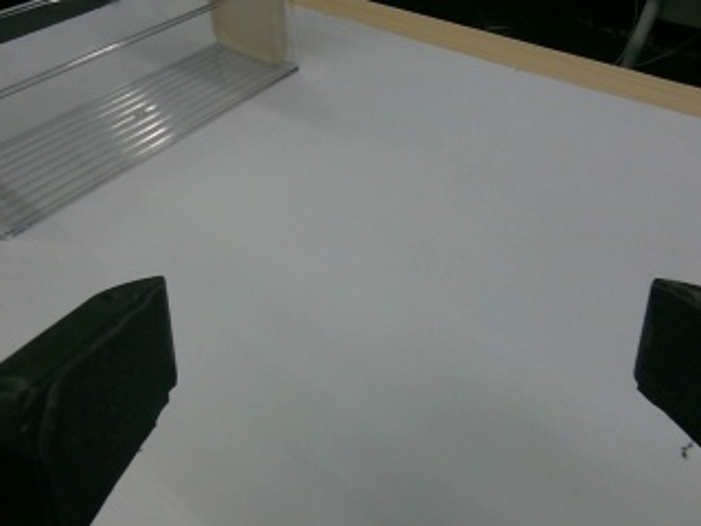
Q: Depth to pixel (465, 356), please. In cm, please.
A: 21.1 centimetres
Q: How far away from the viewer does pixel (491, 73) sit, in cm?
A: 37.9 centimetres
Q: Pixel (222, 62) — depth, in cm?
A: 40.3 centimetres
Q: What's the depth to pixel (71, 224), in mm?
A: 276 millimetres
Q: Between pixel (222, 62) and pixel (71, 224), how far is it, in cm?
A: 20.1 centimetres
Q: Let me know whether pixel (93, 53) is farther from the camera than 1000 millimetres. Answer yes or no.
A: no
